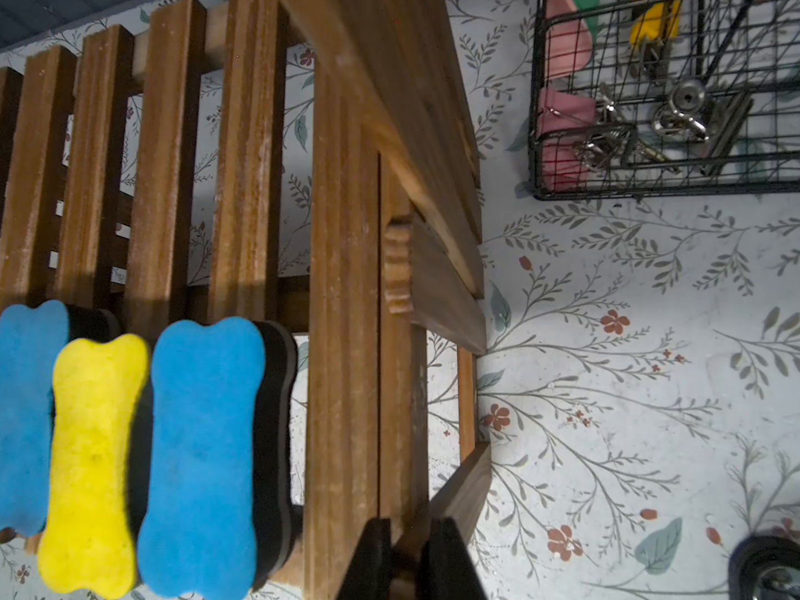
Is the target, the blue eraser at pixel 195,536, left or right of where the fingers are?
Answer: left
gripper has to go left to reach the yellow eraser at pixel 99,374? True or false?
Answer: true
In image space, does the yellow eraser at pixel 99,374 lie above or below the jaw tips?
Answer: above
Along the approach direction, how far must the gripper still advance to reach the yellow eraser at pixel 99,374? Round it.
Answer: about 4 cm
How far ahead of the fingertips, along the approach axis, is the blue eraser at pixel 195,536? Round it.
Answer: about 1 cm
